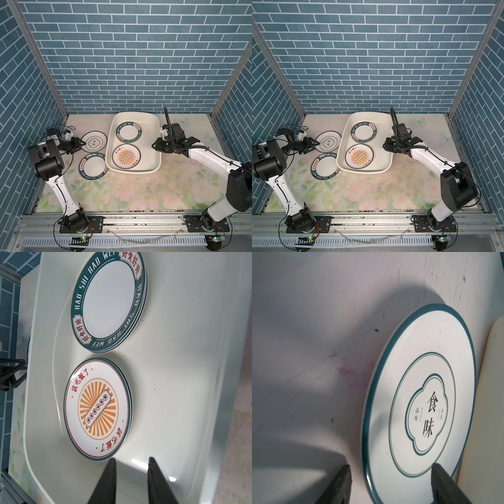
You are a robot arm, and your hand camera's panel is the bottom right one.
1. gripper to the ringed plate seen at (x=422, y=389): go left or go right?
right
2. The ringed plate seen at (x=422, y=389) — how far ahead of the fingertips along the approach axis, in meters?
0.063m
